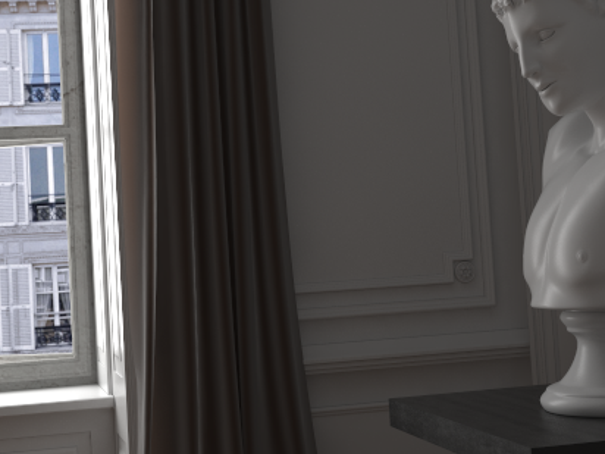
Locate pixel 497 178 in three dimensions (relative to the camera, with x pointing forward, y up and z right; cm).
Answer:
(370, 14, 55)

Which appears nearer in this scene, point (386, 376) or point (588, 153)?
point (588, 153)

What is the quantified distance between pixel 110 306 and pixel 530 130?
128 cm

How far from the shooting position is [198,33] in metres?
3.39

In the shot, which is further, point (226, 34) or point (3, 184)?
point (3, 184)

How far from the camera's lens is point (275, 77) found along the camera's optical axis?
350 cm

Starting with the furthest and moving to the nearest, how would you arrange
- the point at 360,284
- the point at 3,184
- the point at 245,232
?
the point at 3,184 > the point at 360,284 > the point at 245,232

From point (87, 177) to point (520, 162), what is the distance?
4.50ft

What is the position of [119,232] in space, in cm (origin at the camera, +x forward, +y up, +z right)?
(343, -1, -48)

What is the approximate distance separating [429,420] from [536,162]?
3.79ft

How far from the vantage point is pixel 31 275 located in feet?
22.4

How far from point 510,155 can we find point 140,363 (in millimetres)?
1212

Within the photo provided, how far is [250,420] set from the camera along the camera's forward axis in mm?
3329

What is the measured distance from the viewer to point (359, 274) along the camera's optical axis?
3.60 m

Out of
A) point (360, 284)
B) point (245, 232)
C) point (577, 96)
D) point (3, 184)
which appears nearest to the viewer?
point (577, 96)

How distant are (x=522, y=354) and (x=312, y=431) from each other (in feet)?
2.11

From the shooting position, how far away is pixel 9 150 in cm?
682

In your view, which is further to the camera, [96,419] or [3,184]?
[3,184]

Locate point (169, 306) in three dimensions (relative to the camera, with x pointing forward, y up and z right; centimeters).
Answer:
(334, -20, -34)

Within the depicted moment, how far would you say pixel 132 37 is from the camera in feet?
11.0

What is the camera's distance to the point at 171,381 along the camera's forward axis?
334 centimetres

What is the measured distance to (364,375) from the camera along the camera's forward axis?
3.59m

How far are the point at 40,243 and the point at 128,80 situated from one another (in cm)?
366
